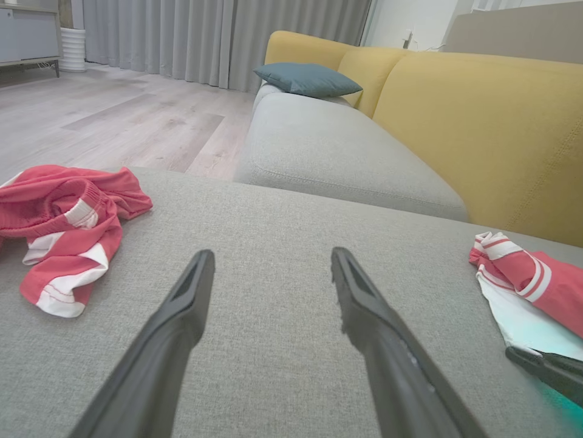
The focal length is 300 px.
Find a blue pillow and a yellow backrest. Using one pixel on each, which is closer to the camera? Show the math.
Blue pillow: pixel (310, 79), depth ≈ 158.3 cm
Yellow backrest: pixel (534, 131), depth ≈ 60.0 cm
Depths: 60.0 < 158.3
Closer to the camera: yellow backrest
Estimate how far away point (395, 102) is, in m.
1.315
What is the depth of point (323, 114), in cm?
115.4
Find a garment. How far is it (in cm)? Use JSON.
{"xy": [61, 205], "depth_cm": 26.3}
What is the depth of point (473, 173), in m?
0.750
